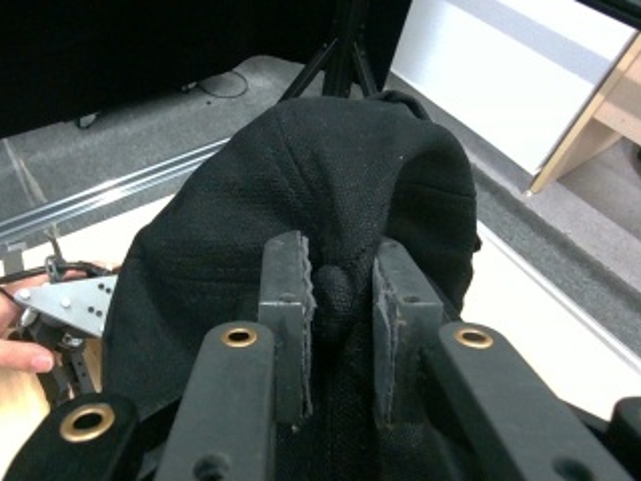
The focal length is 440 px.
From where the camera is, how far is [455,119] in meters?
1.660

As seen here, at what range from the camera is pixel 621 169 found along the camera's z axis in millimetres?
1719

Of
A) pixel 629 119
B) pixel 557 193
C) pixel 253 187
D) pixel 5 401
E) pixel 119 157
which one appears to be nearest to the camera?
pixel 253 187

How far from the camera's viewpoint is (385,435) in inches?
3.71

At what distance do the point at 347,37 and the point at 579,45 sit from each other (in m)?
0.653

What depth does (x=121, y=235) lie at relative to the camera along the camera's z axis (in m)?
0.525

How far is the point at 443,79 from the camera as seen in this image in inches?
63.78

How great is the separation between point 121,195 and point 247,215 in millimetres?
1342

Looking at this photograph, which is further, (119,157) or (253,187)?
(119,157)

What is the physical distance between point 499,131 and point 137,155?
4.101 feet

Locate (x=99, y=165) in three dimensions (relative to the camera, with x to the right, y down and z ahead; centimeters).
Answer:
(-73.6, -25.0, 139.8)

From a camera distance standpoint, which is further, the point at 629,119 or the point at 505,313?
the point at 629,119

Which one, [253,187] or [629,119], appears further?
[629,119]

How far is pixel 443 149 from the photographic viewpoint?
15.6 cm

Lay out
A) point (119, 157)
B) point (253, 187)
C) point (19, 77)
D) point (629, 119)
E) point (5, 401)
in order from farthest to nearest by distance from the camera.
point (119, 157) → point (629, 119) → point (19, 77) → point (5, 401) → point (253, 187)

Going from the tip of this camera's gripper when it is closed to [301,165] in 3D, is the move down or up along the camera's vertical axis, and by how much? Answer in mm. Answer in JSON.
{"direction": "up", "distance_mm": 29}

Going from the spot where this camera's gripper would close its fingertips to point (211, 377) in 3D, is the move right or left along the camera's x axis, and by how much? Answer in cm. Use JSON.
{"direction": "left", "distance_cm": 1.7}

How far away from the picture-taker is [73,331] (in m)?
0.339

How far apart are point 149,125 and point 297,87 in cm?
55.8

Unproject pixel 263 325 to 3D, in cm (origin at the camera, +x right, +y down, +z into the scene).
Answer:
(-1.0, 1.5, 7.5)

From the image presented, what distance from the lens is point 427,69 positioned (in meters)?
1.655

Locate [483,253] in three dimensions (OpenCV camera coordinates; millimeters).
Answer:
(210, 17, 578)

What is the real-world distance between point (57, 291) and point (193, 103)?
1498 millimetres

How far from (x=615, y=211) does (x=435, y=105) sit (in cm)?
72.6

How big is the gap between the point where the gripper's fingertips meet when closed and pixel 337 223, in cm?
1.1

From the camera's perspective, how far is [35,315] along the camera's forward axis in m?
0.332

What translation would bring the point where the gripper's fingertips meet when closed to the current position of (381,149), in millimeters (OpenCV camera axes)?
(17, -34, 20)
